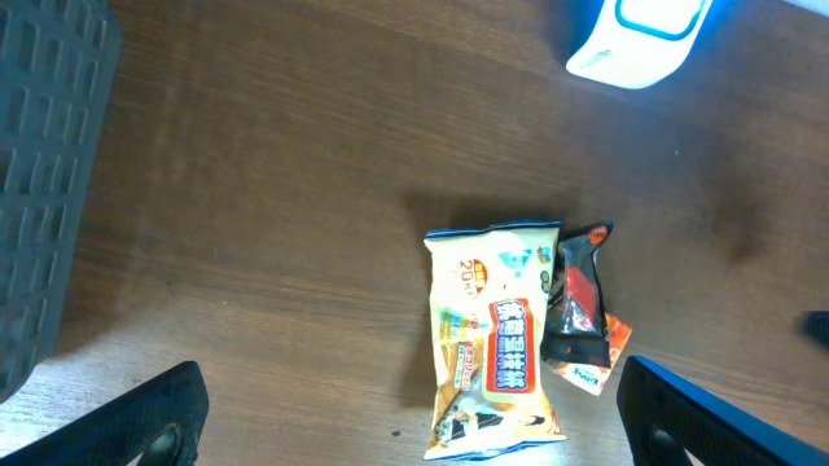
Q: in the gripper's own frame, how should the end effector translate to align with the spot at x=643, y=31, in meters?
Right: 0.188 m and up: 0.071 m.
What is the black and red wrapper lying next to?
It is lying next to the larger cream and yellow packet, on its right side.
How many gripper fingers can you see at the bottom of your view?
Two
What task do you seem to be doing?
Picking up snack packets
